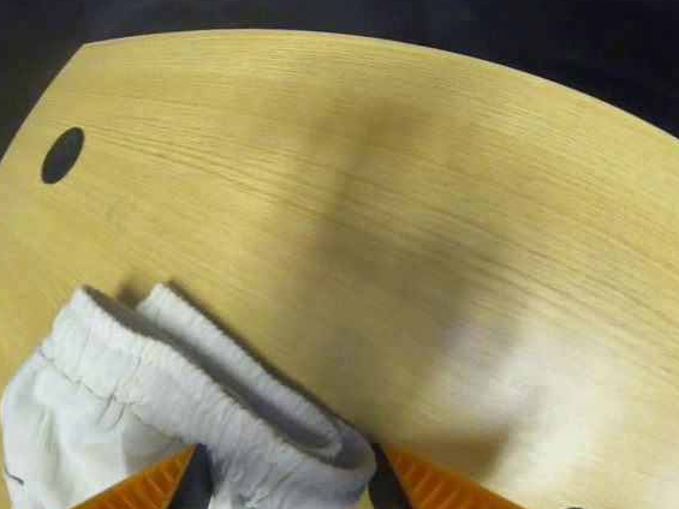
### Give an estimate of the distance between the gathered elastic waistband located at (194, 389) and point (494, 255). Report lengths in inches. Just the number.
5

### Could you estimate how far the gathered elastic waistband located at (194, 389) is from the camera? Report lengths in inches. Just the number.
5

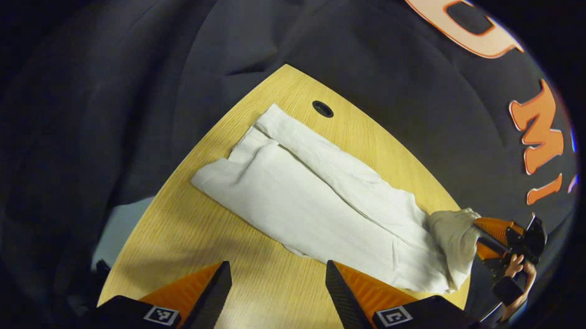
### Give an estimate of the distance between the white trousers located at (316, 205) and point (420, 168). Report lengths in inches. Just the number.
22

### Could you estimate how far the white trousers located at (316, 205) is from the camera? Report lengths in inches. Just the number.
12

